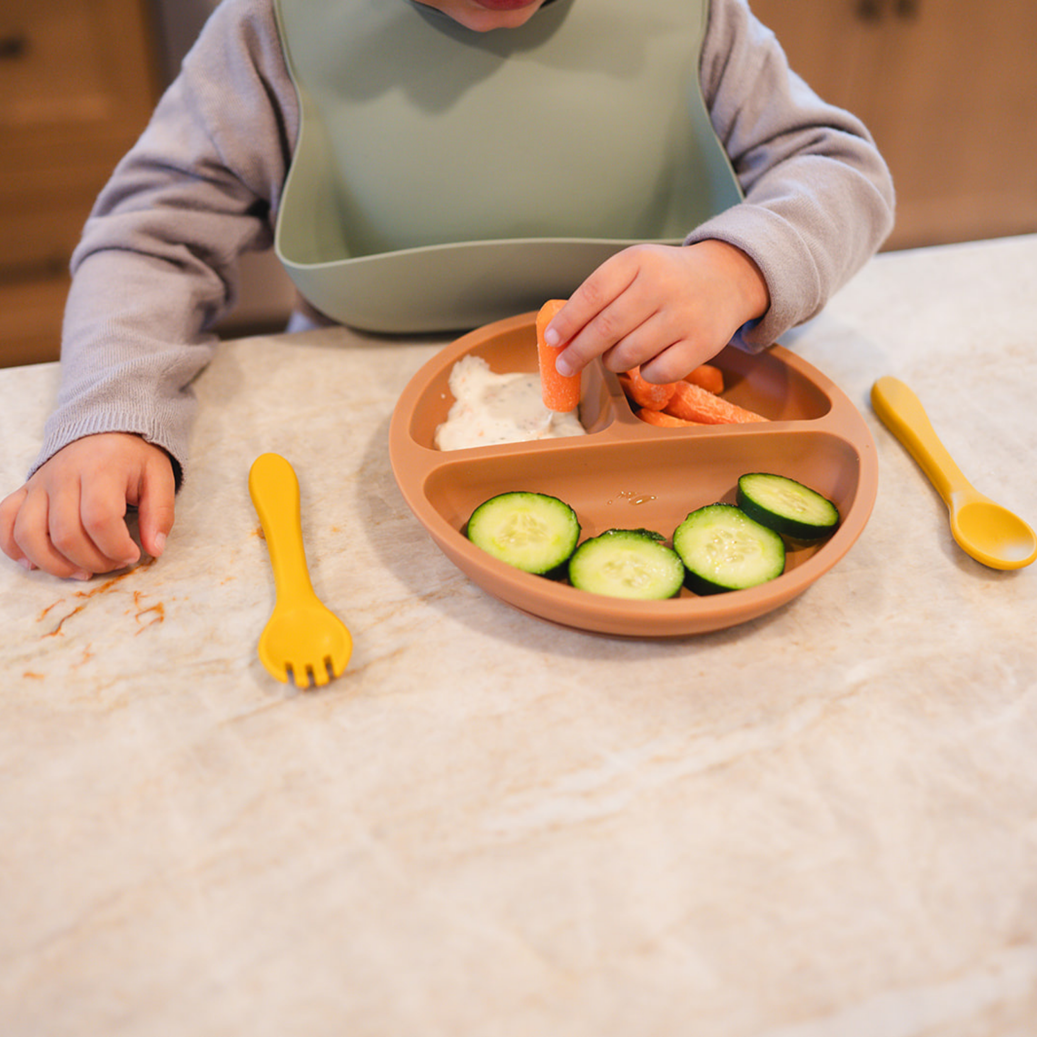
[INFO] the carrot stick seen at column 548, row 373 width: 1.6 cm
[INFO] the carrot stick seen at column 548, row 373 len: 4.7 cm
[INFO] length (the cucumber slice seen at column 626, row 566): 4.3 cm
